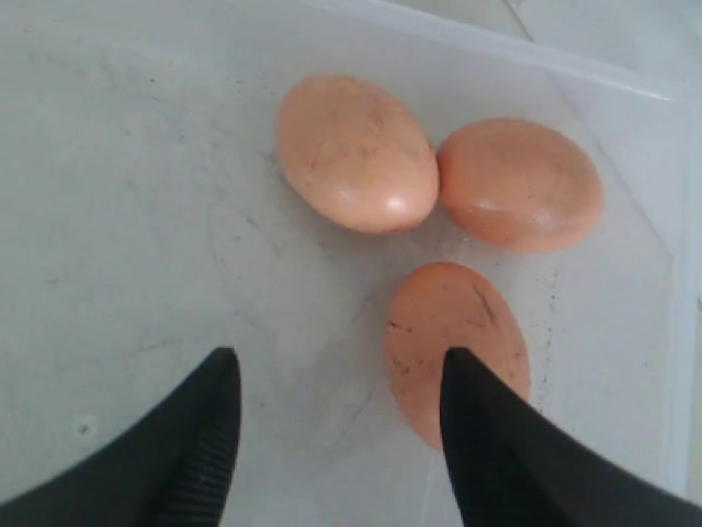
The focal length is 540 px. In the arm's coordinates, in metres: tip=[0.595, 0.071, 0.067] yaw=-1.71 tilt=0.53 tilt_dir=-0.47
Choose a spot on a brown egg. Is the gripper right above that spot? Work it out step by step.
Brown egg: pixel (444, 306)
Where the gripper would land: (305, 359)
Error right in the picture ≈ 0.038 m
Error up in the picture ≈ 0.018 m
Picture right, in the arm's axes = (cos(yaw), sin(yaw)) = (cos(-1.71), sin(-1.71)) = (-0.139, -0.990)
Picture up, in the arm's axes = (-sin(yaw), cos(yaw)) = (0.990, -0.139)
Move = error right · picture right + error up · picture up = 0.038 · (-0.139, -0.990) + 0.018 · (0.990, -0.139) = (0.013, -0.040) m
Target = tip + move = (0.595, 0.071) + (0.013, -0.040) = (0.608, 0.031) m
Length of the move = √(0.013² + (-0.040)²) = 0.042 m
Lined up (within 0.02 m)? 0.042 ≥ 0.02, so no
